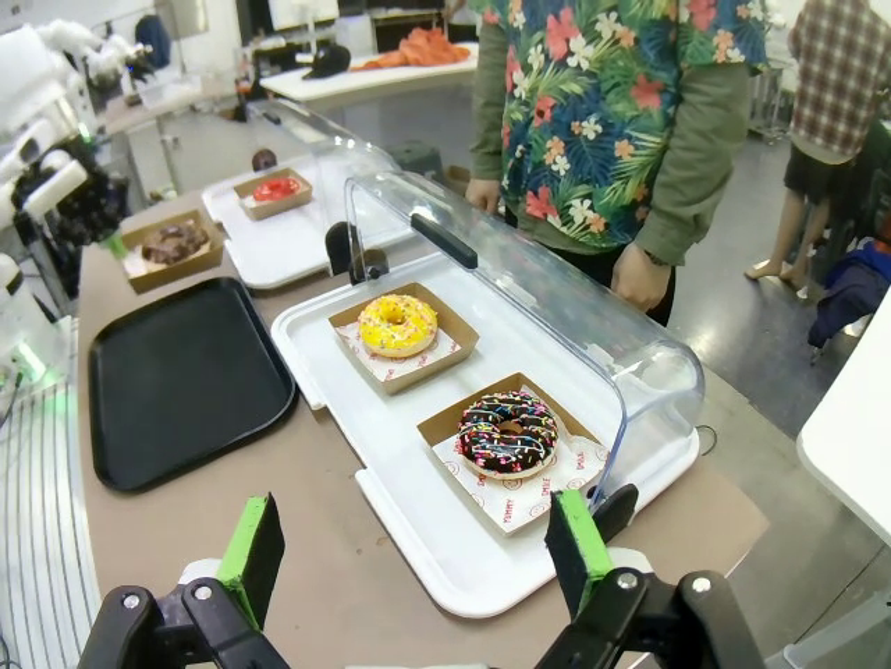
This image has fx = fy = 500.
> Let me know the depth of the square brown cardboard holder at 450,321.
61.0 cm
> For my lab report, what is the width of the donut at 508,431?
9.1 cm
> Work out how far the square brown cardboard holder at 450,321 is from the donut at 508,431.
19.4 cm
